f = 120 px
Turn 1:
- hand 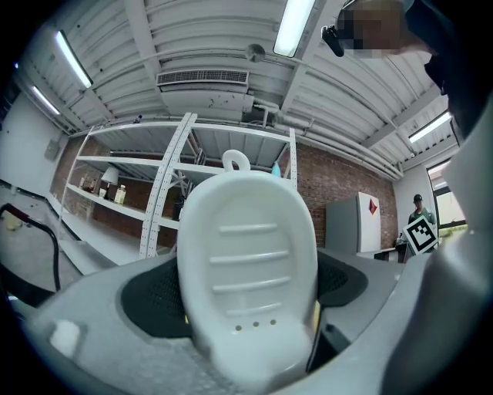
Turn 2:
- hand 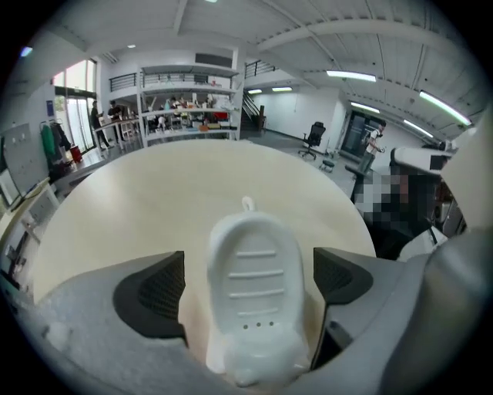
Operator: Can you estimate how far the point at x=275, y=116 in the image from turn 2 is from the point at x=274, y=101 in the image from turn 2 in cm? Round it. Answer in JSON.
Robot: {"answer_cm": 79}
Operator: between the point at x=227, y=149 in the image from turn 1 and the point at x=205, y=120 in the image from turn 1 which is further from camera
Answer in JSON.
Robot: {"answer": "point at x=205, y=120 in the image from turn 1"}
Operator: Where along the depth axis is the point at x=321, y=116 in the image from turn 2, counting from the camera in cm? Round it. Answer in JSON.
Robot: {"answer_cm": 359}
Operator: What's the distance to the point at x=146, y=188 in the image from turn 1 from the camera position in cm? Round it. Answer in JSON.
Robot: {"answer_cm": 122}
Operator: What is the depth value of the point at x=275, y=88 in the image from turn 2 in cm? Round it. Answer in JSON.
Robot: {"answer_cm": 437}
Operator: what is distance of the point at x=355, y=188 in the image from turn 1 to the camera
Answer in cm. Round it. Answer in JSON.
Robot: {"answer_cm": 165}
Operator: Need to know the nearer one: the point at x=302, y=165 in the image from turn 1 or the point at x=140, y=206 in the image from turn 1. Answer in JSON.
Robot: {"answer": "point at x=140, y=206 in the image from turn 1"}
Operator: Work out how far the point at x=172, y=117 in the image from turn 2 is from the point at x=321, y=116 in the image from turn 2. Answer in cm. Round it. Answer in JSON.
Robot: {"answer_cm": 629}
